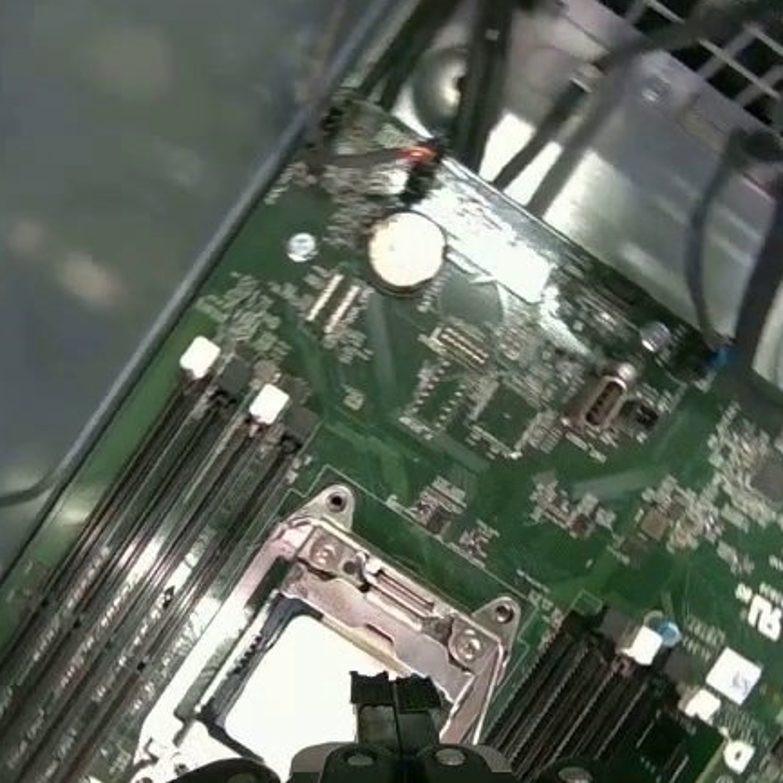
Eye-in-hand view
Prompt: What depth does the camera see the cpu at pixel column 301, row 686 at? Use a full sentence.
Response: Along the camera's viewing axis, the cpu at pixel column 301, row 686 is 19.0 cm out.

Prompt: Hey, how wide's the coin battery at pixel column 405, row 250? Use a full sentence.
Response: The coin battery at pixel column 405, row 250 has a width of 2.0 cm.

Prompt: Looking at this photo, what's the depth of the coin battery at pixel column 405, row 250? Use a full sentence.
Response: Measured from the camera, the coin battery at pixel column 405, row 250 is 19.1 cm away.

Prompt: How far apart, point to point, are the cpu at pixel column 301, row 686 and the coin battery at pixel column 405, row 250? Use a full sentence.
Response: The cpu at pixel column 301, row 686 and the coin battery at pixel column 405, row 250 sit about 11.9 cm from each other.

